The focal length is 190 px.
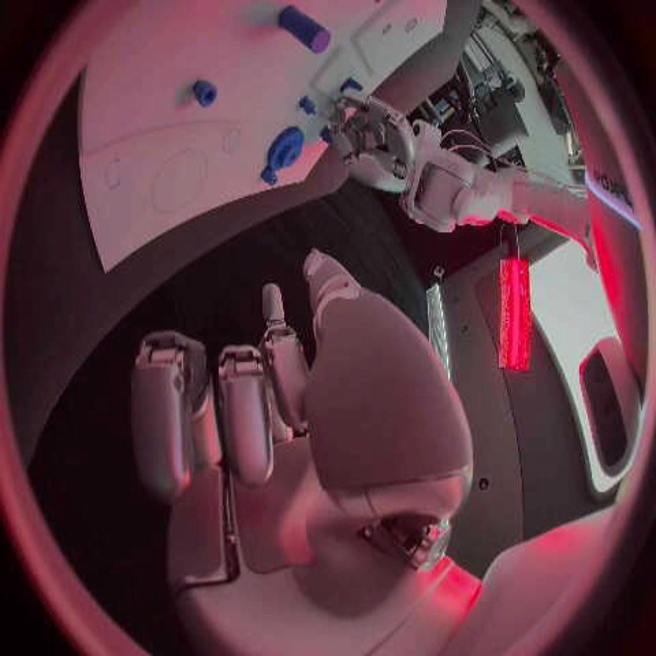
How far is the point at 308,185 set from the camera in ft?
1.475

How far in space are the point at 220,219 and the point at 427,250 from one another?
283.7cm

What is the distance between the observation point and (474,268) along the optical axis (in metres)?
2.097

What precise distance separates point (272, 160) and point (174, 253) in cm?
17.4

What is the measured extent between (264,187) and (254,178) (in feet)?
0.146

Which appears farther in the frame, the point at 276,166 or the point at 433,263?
the point at 433,263

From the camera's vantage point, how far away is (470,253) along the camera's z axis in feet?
7.157

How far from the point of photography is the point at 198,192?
156 millimetres

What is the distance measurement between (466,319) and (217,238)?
2523 millimetres

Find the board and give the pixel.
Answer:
(152, 125)

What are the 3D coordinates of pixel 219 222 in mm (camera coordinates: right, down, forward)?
(-172, -141, 258)

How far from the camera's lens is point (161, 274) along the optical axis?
20.3 centimetres

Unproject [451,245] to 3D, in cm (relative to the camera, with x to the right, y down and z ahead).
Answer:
(191.1, -99.0, 224.5)

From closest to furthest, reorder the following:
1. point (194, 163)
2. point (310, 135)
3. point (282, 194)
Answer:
point (194, 163) < point (310, 135) < point (282, 194)

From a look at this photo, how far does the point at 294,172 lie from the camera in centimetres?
31.1

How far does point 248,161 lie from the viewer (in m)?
0.186

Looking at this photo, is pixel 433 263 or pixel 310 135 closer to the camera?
pixel 310 135

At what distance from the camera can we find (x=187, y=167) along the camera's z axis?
0.119 meters
